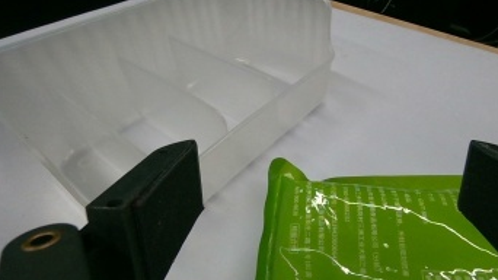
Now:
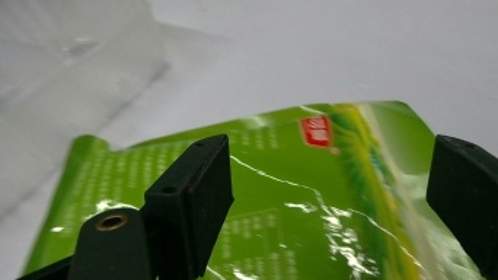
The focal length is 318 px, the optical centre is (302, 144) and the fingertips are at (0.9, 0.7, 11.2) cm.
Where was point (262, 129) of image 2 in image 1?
[452, 192]
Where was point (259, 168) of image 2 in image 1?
[458, 230]
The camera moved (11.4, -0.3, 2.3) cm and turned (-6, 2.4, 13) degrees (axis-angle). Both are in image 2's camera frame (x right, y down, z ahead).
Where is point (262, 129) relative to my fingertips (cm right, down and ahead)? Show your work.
In image 1: (452, 192)
Lens distortion: small
Without the rotation = (452, 192) rotated by (6, -2.4, -13) degrees = (438, 126)
Parallax in x = 438 - 262 = 176 px
Pixels from centre = 438 - 302 = 136 px
Depth = (focal length * move right - pixels from centre * move ahead) / parallax = (318 * 11.4 - 136 * 2.3) / 176 = (3625.2 - 312.8) / 176 = 3312.4 / 176 = 18.8 cm
Right of the camera = (x - centre x) * depth / focal length = (262 - 302) * 18.8 / 318 = -2.4 cm
Down from the camera = (y - centre y) * depth / focal length = (129 - 144) * 18.8 / 318 = -0.9 cm
Offset = (right, down, depth) - fingertips = (-2.4, -0.9, 18.8) - (0.9, 0.7, 11.2) = (-3.3, -1.6, 7.6) cm
Between the fingers? no
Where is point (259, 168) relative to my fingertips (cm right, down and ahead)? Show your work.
In image 1: (458, 230)
Lens distortion: small
Without the rotation = (458, 230) rotated by (6, -2.4, -13) degrees = (450, 160)
Parallax in x = 450 - 259 = 191 px
Pixels from centre = 450 - 302 = 148 px
Depth = (focal length * move right - pixels from centre * move ahead) / parallax = (318 * 11.4 - 148 * 2.3) / 191 = (3625.2 - 340.4) / 191 = 3284.8 / 191 = 17.2 cm
Right of the camera = (x - centre x) * depth / focal length = (259 - 302) * 17.2 / 318 = -2.3 cm
Down from the camera = (y - centre y) * depth / focal length = (168 - 144) * 17.2 / 318 = 1.3 cm
Offset = (right, down, depth) - fingertips = (-2.3, 1.3, 17.2) - (0.9, 0.7, 11.2) = (-3.2, 0.6, 6.0) cm
Between the fingers? no
